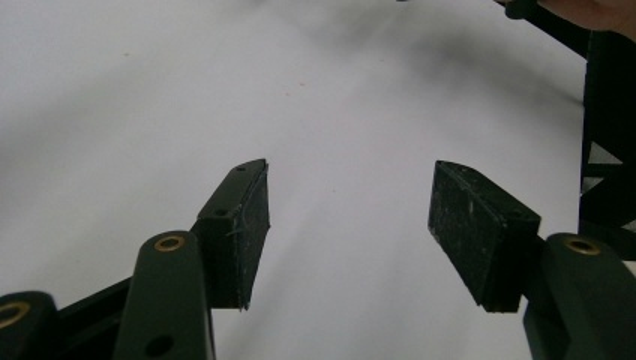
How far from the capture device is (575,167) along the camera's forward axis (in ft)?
0.939

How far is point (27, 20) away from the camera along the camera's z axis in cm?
20.0

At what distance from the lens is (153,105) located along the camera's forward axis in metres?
0.197

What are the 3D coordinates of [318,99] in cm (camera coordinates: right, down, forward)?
(0.2, -5.8, 23.8)

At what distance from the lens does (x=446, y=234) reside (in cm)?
9.7

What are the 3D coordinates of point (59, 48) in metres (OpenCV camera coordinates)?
(-0.157, -0.080, 0.197)

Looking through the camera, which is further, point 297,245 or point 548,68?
point 548,68

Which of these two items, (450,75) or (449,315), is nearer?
(449,315)

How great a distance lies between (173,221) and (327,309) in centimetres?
9.3

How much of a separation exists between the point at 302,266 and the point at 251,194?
10.1 centimetres

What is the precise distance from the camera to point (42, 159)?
6.45 inches

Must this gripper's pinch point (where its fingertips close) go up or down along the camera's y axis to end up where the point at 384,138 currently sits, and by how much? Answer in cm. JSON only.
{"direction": "up", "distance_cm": 3.6}

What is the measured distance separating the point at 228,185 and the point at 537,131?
312mm

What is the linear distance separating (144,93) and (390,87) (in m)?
0.182

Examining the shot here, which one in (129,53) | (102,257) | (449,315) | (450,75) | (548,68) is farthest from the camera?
(548,68)

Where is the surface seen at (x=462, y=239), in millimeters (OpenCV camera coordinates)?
(40, 16, 88)

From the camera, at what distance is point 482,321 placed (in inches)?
7.49

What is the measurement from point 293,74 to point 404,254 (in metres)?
0.150

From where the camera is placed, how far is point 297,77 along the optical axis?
9.55 inches

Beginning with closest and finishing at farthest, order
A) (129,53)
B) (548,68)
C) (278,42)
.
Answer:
(129,53)
(278,42)
(548,68)

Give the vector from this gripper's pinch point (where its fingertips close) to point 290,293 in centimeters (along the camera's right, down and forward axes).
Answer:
(-2.4, 5.2, 5.5)

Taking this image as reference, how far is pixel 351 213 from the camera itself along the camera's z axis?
0.200m

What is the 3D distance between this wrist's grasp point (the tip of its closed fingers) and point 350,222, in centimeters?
8.7

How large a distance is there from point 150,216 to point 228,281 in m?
0.111

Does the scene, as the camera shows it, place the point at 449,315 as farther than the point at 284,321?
Yes

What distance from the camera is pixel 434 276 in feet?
0.642

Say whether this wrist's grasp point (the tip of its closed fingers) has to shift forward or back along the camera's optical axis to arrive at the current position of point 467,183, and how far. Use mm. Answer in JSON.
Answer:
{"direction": "back", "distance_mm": 24}
